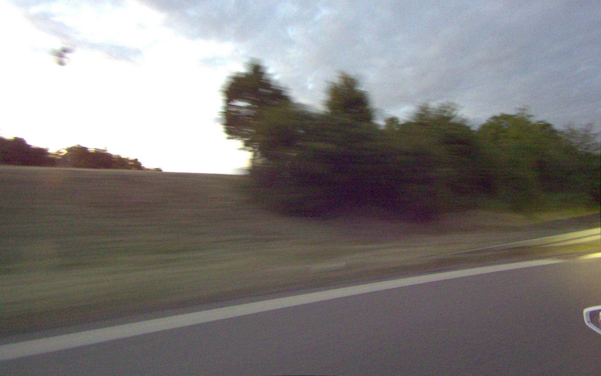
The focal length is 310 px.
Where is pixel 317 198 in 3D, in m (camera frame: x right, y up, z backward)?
(0.50, -0.27, -10.47)

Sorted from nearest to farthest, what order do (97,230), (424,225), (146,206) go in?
(97,230), (146,206), (424,225)

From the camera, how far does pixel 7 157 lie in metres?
63.9

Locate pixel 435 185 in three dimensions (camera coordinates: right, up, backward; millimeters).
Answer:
(4956, 154, -11496)

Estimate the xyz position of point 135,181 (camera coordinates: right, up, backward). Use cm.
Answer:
(-524, 25, -967)

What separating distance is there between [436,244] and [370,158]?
348 centimetres

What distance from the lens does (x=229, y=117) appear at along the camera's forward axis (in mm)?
15890

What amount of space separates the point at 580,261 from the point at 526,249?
1.03 m

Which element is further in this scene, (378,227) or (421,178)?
(421,178)

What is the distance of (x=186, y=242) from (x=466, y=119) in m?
19.0

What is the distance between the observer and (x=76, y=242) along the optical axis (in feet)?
20.7

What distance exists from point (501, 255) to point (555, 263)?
940 millimetres

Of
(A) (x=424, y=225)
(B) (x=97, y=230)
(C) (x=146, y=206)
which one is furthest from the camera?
(A) (x=424, y=225)

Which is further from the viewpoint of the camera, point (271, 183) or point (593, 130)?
point (593, 130)

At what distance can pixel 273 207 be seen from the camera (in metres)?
9.92

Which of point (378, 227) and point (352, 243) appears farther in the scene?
point (378, 227)

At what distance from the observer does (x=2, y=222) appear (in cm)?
645

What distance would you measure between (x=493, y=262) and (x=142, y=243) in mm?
7390

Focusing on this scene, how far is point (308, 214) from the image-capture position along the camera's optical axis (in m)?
10.3

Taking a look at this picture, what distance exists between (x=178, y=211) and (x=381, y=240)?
19.4 ft

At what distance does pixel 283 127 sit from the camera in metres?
10.4

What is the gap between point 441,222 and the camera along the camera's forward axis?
38.4 ft

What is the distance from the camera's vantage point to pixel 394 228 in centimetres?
1052
